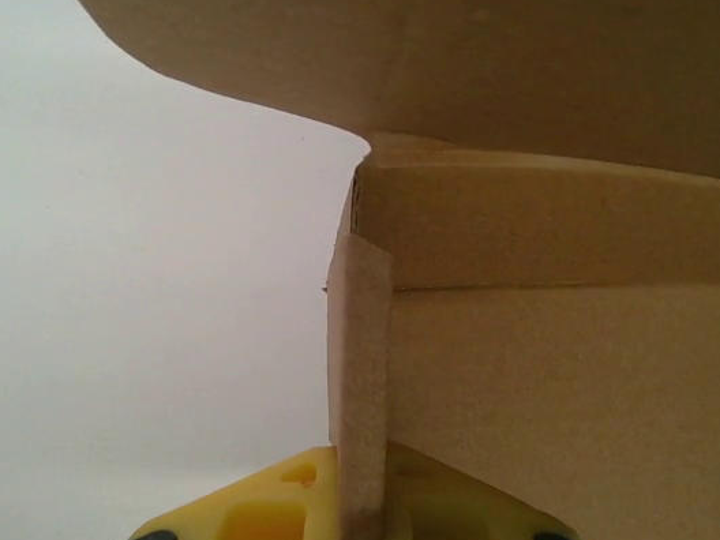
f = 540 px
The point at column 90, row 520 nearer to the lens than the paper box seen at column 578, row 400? no
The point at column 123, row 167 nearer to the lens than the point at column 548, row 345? no
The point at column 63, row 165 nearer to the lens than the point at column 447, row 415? no
